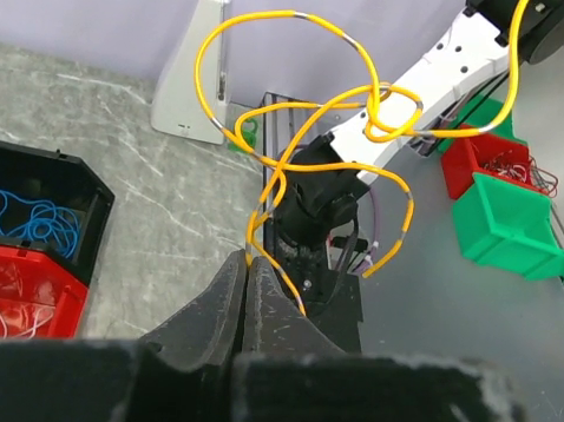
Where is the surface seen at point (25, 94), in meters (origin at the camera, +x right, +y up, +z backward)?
(-0.343, 0.155, -0.603)

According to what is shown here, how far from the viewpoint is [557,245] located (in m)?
0.74

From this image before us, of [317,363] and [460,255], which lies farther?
[460,255]

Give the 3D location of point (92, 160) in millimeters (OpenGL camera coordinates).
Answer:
(-239, 63, -575)

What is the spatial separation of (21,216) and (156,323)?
0.612 feet

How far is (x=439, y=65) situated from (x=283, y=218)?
0.25m

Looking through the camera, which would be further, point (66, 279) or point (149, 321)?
point (149, 321)

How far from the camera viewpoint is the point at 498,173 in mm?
739

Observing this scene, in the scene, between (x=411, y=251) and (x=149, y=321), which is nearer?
(x=149, y=321)

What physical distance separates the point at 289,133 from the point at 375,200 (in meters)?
0.17

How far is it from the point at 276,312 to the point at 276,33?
677 millimetres

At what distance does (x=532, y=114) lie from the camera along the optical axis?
36.54 inches

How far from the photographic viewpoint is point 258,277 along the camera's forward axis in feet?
0.39

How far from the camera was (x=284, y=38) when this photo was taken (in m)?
0.71

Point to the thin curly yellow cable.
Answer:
[295,19]

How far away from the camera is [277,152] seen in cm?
70.5

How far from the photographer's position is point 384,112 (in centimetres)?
47.6

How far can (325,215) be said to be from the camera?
51.4 cm
